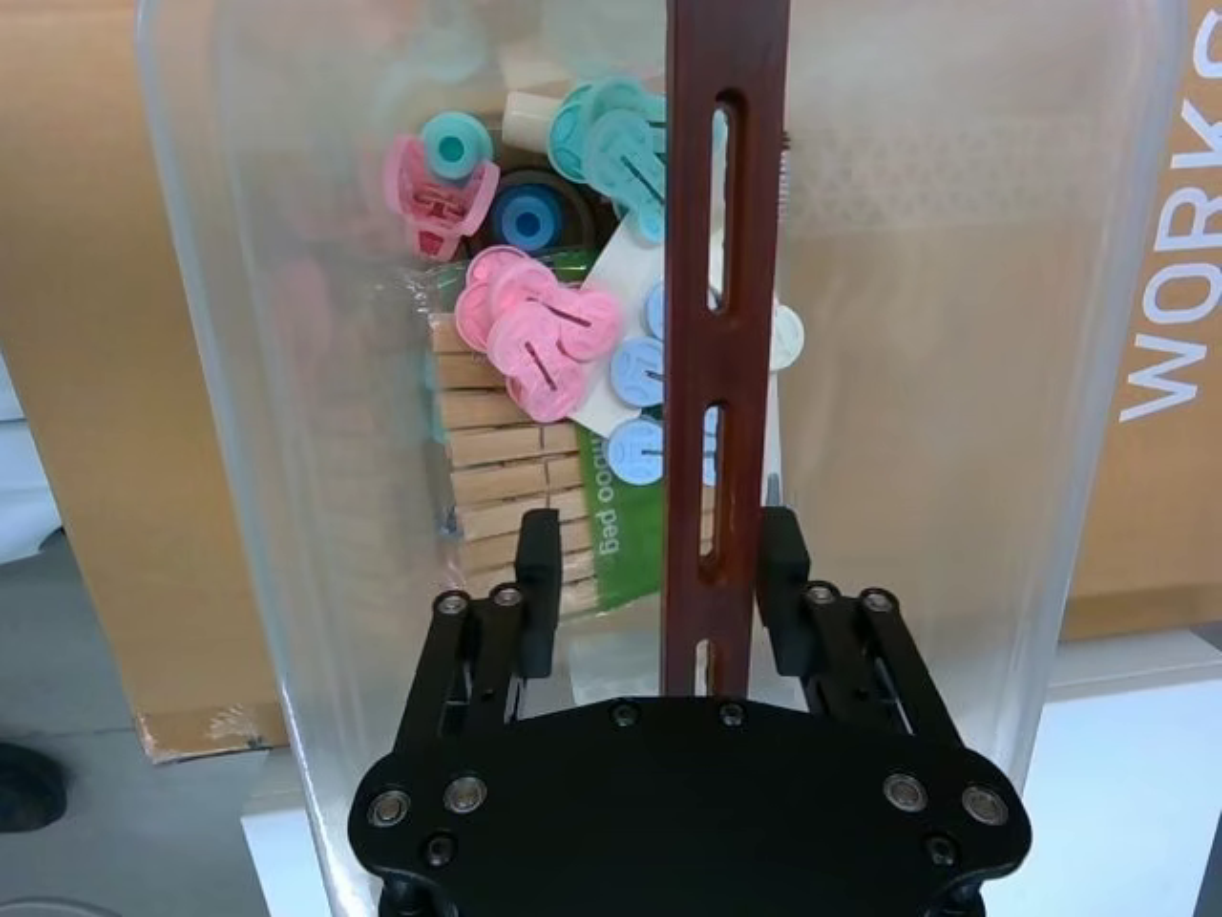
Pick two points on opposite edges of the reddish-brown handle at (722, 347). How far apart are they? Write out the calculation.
Real size ≈ 2.0 cm
Edge pixels: (666, 346), (767, 348)
Size in pixels = √((767 - 666)² + (348 - 346)²) = 101 px
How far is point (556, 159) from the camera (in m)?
0.246
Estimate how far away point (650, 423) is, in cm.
28.3
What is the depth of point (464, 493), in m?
0.286
